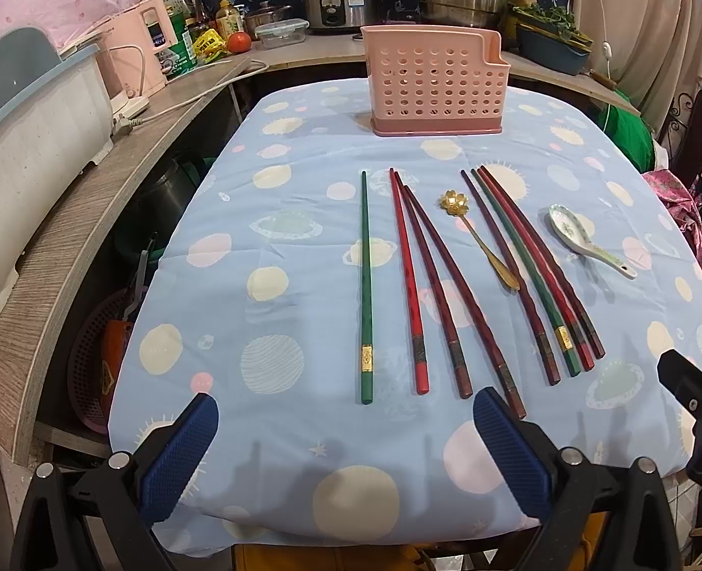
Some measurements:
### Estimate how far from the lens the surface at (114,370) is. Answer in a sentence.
The surface at (114,370) has a depth from the camera of 33.7 centimeters.

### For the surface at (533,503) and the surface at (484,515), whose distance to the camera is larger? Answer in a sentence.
Of the surface at (533,503) and the surface at (484,515), the one with the larger depth is the surface at (484,515).

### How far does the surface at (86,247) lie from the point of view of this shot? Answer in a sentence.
In this image, the depth of the surface at (86,247) is roughly 21.8 centimeters.

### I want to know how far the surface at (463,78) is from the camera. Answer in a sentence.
From where the picture was taken, the surface at (463,78) is about 30.3 centimeters away.

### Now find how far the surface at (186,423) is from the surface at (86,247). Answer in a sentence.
Between the surface at (86,247) and the surface at (186,423), the distance is 25.6 centimeters.

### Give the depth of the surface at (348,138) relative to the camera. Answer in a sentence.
Looking through the camera, the surface at (348,138) is about 37.7 centimeters away.

